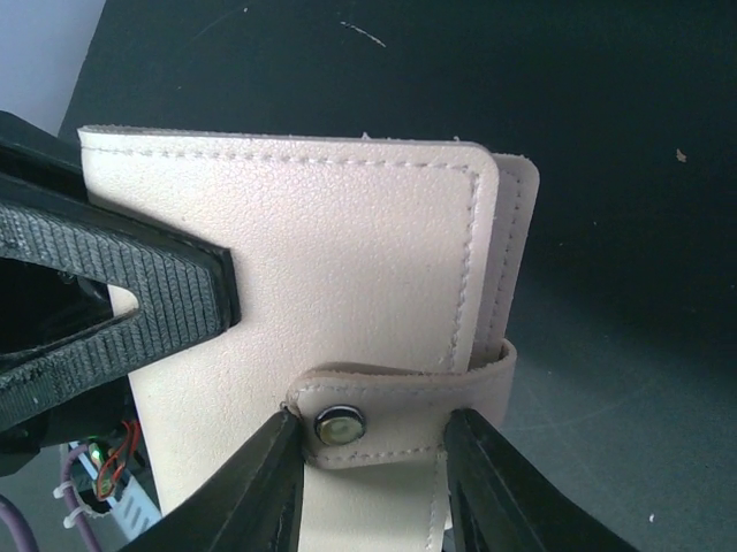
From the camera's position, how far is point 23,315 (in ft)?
0.340

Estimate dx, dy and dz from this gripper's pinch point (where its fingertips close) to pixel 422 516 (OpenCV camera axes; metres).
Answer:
(0.010, 0.019, 0.002)

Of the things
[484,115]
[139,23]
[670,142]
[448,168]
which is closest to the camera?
[448,168]

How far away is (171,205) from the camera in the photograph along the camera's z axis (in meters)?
0.077

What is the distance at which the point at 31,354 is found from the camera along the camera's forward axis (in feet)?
0.285

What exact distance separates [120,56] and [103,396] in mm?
304

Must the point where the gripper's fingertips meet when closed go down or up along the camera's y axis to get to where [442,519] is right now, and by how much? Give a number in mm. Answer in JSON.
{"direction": "down", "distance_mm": 20}

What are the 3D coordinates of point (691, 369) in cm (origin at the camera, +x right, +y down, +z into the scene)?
(12.8, 3.6, 17.4)

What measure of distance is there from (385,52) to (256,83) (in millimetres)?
102

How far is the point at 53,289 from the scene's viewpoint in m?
0.111

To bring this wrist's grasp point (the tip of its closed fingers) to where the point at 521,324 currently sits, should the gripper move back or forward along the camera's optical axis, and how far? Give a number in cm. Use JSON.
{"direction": "forward", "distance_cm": 11.3}

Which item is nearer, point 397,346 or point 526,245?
point 397,346

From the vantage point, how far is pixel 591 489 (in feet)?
0.616

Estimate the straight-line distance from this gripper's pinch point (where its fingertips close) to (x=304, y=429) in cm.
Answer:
1.7

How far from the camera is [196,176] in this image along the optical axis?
7.4 cm

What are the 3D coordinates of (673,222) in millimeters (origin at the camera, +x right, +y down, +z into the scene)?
(126, -23, 182)

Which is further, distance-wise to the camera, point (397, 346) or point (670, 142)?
point (670, 142)

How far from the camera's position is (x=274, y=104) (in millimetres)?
302

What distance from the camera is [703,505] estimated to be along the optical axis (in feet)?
0.554

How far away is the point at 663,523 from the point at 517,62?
8.36 inches

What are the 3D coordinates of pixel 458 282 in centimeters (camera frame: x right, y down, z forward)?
(1.6, 0.1, 7.6)

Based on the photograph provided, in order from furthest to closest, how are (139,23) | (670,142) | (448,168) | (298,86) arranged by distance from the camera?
1. (139,23)
2. (298,86)
3. (670,142)
4. (448,168)

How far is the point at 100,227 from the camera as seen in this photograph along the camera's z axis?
0.244 ft

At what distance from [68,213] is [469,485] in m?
0.083

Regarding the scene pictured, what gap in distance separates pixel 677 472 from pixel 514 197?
16.0 cm

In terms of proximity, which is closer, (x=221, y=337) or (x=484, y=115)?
(x=221, y=337)

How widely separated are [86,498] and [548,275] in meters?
0.388
